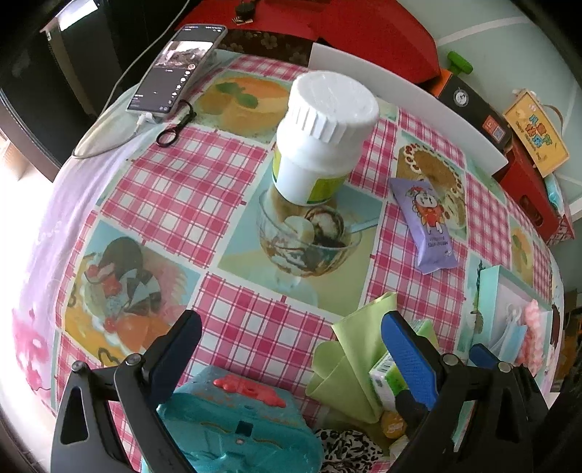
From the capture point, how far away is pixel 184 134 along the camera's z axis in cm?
18.9

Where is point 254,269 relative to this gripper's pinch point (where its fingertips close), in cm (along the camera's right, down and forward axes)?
(-2.7, -2.1, 3.6)

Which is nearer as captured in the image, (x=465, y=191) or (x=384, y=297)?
(x=384, y=297)

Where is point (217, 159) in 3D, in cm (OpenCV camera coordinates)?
(-6.7, -8.5, 18.8)

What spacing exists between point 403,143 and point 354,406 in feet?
0.914

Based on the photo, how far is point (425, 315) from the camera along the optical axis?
0.566 feet

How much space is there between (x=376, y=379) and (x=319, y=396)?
4.4 centimetres

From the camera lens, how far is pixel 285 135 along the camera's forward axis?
0.123 meters

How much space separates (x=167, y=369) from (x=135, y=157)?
0.671 ft

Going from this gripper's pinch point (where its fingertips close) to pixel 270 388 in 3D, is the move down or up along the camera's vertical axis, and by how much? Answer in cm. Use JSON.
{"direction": "down", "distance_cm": 5.7}

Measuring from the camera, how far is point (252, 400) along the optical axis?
96 mm

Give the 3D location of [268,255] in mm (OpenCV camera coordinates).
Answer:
(-16, 4, 171)

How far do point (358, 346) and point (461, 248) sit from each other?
0.558 feet

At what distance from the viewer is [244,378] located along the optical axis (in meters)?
0.130

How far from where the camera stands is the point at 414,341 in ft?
0.252

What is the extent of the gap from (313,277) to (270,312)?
0.138 feet

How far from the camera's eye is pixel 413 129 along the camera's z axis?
0.235 metres

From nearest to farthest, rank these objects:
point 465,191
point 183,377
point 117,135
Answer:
point 183,377 → point 117,135 → point 465,191

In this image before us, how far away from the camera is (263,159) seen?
0.194 meters

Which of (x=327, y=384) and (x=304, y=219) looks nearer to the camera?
(x=327, y=384)

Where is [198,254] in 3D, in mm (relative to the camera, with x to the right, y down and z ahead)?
(-71, 3, 163)

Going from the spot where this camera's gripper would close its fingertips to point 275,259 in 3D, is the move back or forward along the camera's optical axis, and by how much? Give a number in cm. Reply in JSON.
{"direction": "forward", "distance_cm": 4.0}

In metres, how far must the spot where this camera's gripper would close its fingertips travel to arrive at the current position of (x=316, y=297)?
0.041

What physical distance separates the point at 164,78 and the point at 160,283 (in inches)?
9.48

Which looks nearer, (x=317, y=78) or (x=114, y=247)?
(x=317, y=78)

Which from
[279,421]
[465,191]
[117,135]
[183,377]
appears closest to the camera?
[279,421]

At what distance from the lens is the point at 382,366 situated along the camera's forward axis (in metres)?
0.125
